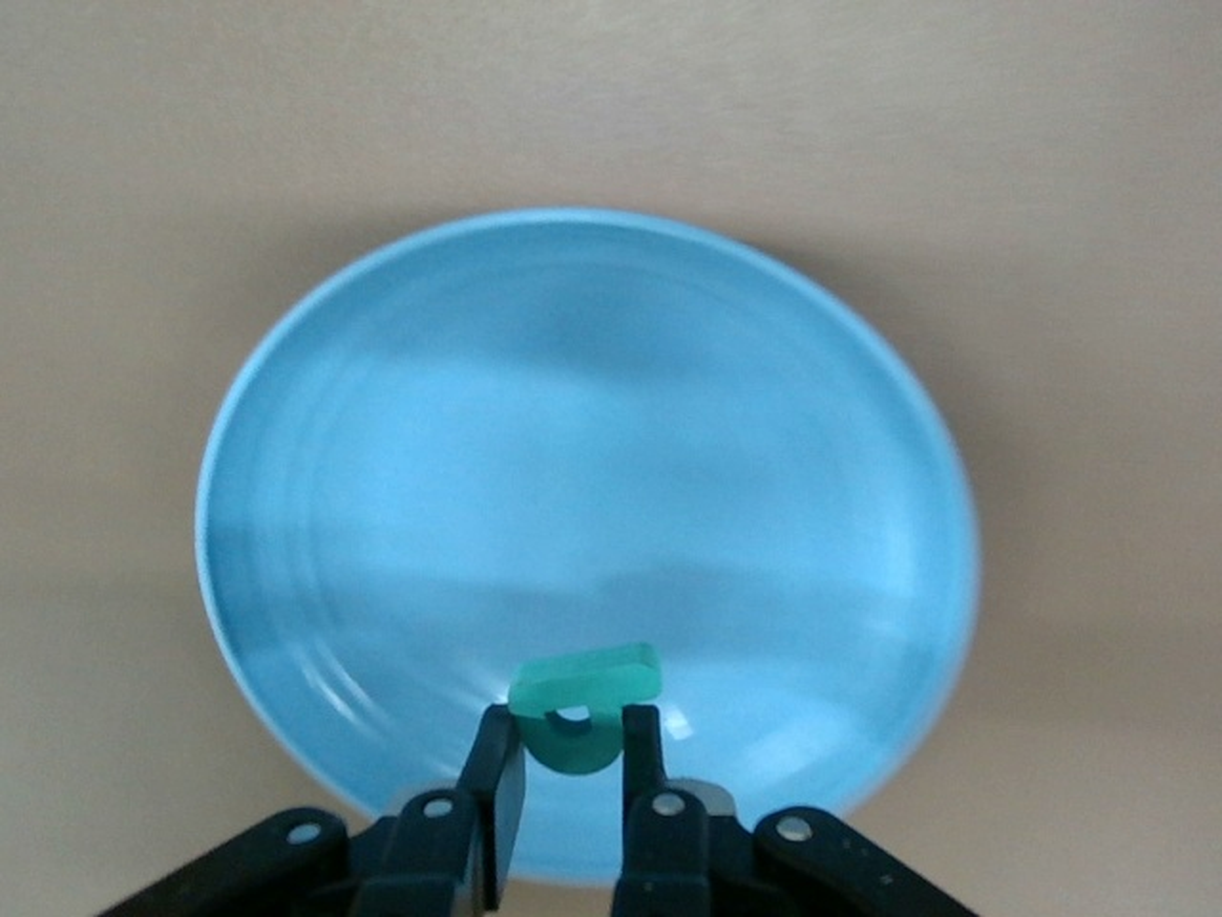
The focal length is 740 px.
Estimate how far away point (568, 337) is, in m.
0.19
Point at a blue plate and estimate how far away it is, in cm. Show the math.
Pixel: (537, 434)
Opposite edges: (199, 504), (972, 523)
Size in pixels = √((972 − 199)² + (523 − 504)²) = 773 px
Actual size ≈ 19.5 cm
Distance from the camera = focal length × actual size / size in pixels = 740 × 19.5 / 773 = 18.7 cm
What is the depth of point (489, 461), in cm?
20.4
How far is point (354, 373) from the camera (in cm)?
19.3
